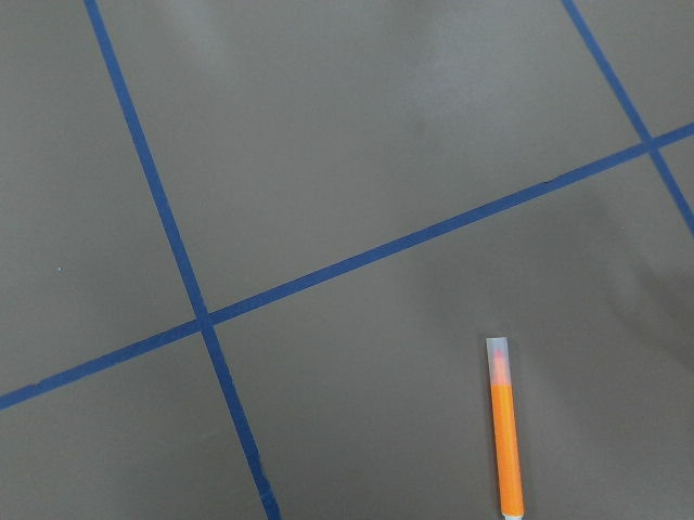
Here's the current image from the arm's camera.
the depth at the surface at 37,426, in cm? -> 37.9 cm
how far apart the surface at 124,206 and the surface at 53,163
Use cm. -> 7.1 cm
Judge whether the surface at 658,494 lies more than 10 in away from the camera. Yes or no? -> yes
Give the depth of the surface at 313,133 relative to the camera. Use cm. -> 42.5 cm
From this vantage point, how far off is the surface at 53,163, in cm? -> 41.6 cm
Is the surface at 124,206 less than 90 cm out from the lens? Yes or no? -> yes
